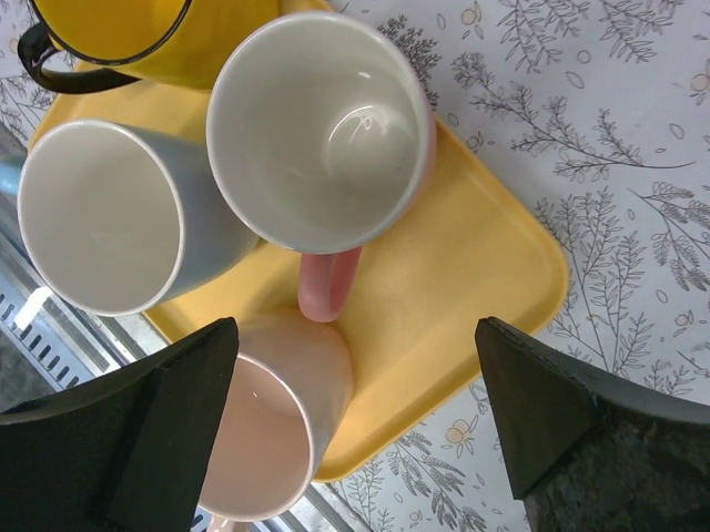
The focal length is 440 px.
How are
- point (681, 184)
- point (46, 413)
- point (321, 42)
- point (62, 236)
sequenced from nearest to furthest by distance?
point (46, 413), point (321, 42), point (62, 236), point (681, 184)

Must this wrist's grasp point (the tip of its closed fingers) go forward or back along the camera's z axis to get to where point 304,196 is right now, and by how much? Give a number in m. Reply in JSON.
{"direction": "forward", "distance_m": 0.060}

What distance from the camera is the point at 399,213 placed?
150mm

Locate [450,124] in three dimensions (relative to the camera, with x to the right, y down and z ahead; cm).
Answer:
(5.1, -8.1, 23.8)

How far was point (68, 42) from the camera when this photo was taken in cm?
18.6

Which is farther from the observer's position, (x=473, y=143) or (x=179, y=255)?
(x=473, y=143)

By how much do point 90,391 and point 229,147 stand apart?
0.11m

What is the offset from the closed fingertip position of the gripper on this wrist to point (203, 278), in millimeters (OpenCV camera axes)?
(-73, -15, 55)

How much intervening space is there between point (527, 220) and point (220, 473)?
211mm

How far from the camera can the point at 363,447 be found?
28.2 cm

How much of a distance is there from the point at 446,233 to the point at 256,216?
0.393ft

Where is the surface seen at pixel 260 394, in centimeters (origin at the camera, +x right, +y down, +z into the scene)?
(-6.3, 7.9, 27.8)

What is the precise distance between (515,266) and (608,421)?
178mm

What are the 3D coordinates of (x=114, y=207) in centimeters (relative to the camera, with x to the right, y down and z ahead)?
(-12.4, -3.2, 22.0)

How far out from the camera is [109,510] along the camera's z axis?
0.243 feet

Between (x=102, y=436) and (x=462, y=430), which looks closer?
(x=102, y=436)

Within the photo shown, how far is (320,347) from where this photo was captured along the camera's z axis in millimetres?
238

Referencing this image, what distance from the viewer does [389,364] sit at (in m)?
0.27

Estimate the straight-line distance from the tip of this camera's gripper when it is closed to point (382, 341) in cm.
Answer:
12.2

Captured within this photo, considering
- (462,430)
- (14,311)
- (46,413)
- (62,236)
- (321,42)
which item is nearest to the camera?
(46,413)

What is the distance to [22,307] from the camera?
0.33 m

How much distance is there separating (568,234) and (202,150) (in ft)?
0.64

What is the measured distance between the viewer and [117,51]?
0.677ft

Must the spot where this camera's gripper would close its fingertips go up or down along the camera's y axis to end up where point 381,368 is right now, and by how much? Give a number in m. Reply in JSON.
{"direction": "down", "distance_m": 0.042}

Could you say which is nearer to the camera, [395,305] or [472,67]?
[472,67]

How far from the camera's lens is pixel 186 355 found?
0.347ft

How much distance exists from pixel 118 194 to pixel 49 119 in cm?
12.3
